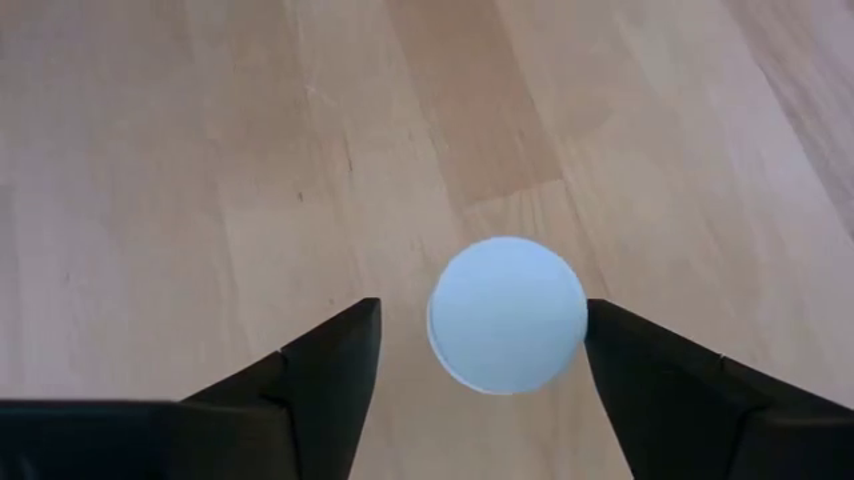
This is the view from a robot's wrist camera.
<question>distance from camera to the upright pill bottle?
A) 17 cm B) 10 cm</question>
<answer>B</answer>
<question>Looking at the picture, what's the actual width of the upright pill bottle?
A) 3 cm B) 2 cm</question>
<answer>A</answer>
